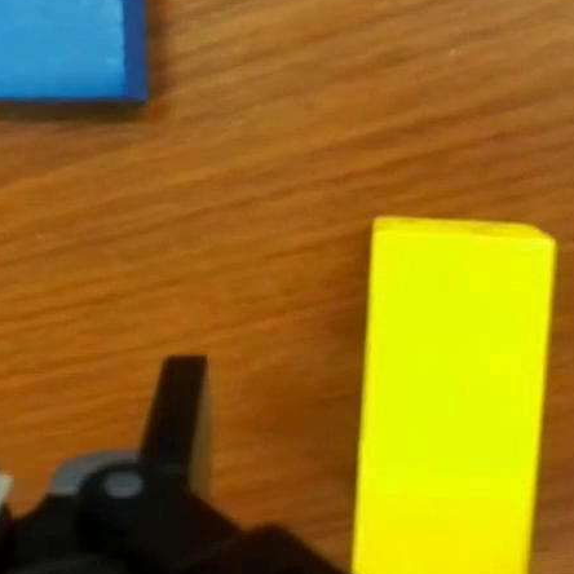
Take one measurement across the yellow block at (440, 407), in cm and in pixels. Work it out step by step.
Real size: about 2.8 cm
Endpoints: (364, 402), (541, 414)
Size in pixels = sqrt((541 - 364)^2 + (414 - 402)^2) = 177 px
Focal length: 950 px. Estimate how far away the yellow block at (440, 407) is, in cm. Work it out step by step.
Depth = focal length * real size / size in pixels = 950 * 2.8 / 177 = 15.0 cm
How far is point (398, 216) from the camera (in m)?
0.178
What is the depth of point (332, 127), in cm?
17.8
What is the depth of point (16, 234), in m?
0.189
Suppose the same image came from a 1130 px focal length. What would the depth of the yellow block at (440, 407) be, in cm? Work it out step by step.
Depth = focal length * real size / size in pixels = 1130 * 2.8 / 177 = 17.9 cm
